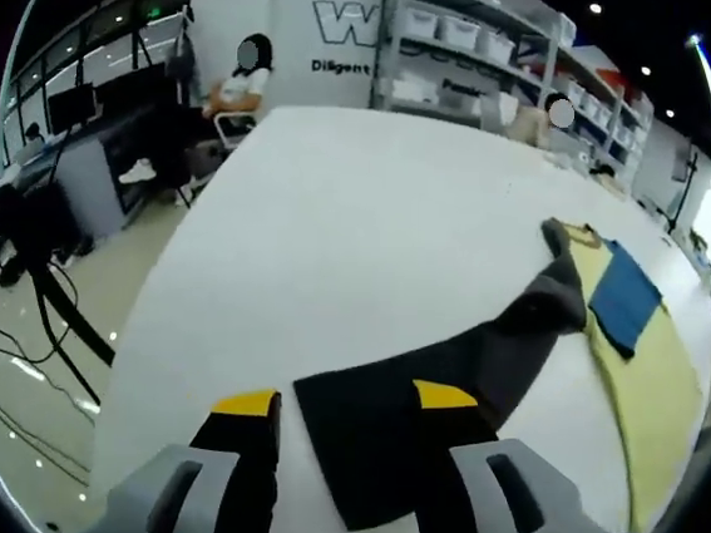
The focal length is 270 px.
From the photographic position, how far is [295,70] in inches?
72.93

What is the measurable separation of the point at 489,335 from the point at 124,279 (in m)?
1.655

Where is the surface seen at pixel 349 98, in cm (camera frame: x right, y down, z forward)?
(-4.2, -155.0, 211.4)

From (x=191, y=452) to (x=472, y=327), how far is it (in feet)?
0.580

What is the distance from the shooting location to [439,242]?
0.249m

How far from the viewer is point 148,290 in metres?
0.165

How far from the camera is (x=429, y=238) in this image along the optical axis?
253mm

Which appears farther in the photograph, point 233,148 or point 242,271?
point 233,148

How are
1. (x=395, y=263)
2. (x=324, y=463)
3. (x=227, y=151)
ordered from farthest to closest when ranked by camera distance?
(x=227, y=151), (x=395, y=263), (x=324, y=463)

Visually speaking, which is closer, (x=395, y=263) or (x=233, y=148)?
(x=395, y=263)

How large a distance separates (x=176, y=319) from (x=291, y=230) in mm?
129

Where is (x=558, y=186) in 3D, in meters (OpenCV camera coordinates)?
(0.538, -0.208, 0.527)

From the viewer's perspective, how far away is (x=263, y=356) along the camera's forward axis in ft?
0.475

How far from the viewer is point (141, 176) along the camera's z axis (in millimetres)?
1089

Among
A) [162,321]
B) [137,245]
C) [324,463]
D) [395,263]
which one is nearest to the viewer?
[324,463]

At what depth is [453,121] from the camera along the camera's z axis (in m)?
2.049

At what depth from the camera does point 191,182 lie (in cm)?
159.6

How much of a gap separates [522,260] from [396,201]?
0.159 metres

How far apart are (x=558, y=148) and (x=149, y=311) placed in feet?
5.210

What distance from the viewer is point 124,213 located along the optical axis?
1259 mm

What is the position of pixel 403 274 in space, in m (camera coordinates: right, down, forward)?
(0.038, 0.006, 0.211)

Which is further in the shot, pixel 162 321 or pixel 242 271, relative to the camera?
pixel 242 271

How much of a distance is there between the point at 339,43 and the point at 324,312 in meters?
2.543
